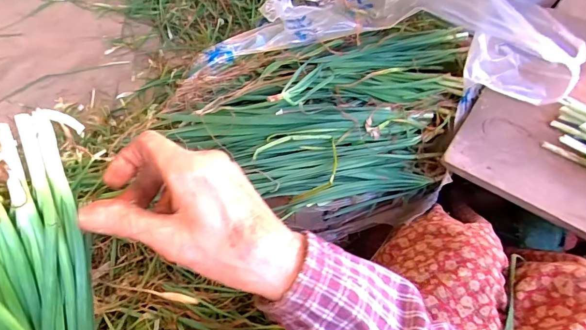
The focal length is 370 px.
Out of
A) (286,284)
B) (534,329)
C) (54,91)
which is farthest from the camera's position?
(54,91)

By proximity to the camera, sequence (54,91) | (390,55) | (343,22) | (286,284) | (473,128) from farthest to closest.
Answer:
1. (54,91)
2. (390,55)
3. (343,22)
4. (473,128)
5. (286,284)

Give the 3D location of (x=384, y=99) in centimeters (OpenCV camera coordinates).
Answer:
(14.6, -10.5, 62.4)

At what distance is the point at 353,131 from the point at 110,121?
768mm

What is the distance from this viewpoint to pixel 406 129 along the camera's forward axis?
60.1cm

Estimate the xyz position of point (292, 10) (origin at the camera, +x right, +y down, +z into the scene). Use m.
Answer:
(-0.003, -0.304, 0.742)

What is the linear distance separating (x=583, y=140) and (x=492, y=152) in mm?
135

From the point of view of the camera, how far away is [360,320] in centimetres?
21.4

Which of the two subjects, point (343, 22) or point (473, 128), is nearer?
point (473, 128)

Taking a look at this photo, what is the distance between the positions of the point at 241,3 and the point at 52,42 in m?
0.710

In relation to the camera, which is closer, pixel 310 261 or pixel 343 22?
pixel 310 261

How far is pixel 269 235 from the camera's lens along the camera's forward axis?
0.216 metres

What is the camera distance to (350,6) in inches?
28.63

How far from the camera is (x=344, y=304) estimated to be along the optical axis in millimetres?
214

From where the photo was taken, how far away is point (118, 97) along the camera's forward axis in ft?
3.634

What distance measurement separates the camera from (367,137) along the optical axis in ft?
1.899

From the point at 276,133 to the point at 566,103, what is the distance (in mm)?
425

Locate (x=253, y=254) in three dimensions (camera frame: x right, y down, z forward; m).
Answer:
(-0.023, 0.050, 0.208)

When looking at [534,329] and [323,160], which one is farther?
[323,160]

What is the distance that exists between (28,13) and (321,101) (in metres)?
1.432

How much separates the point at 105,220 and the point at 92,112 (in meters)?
1.017

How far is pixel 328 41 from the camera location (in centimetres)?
67.3

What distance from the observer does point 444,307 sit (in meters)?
0.400
